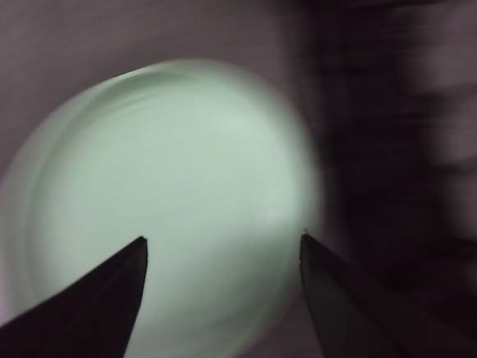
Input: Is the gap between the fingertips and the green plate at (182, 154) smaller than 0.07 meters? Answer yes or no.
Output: no
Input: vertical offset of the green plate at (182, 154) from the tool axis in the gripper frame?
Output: down by 0.028 meters
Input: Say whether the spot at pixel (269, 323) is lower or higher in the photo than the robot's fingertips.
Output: lower
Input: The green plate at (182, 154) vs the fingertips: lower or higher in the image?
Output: higher
